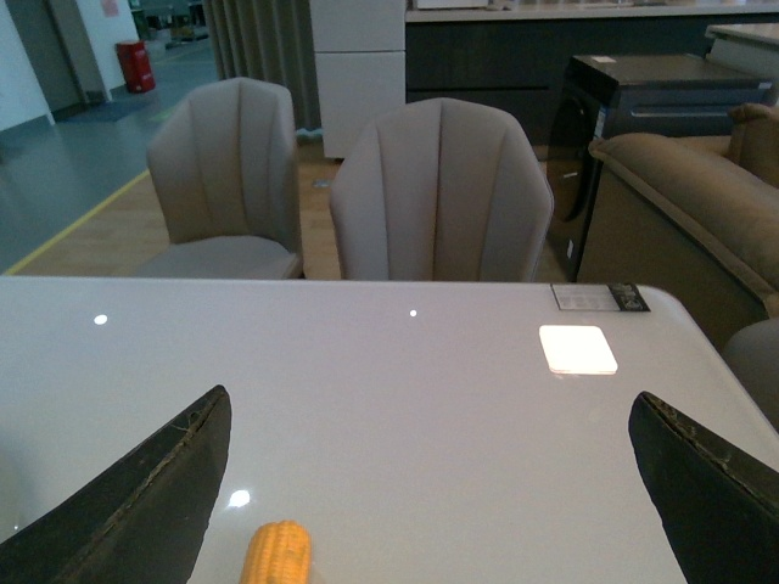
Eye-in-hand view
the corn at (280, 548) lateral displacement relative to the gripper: left: 9 cm
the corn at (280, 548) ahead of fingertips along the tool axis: 14 cm
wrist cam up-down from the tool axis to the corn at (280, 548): down: 27 cm
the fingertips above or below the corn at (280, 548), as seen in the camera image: above
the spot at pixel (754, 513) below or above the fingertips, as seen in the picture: below
